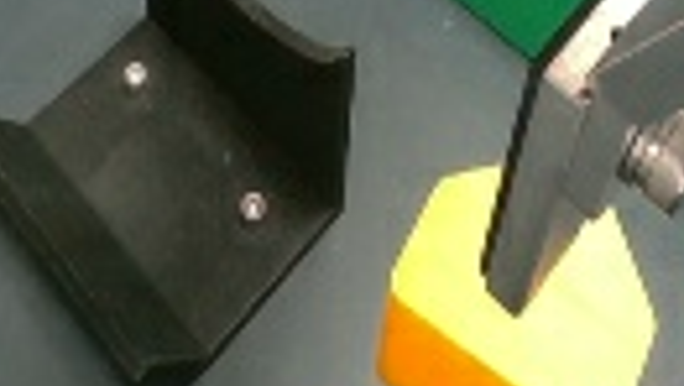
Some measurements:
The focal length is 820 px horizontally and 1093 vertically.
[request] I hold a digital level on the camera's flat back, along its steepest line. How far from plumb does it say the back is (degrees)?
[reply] 54
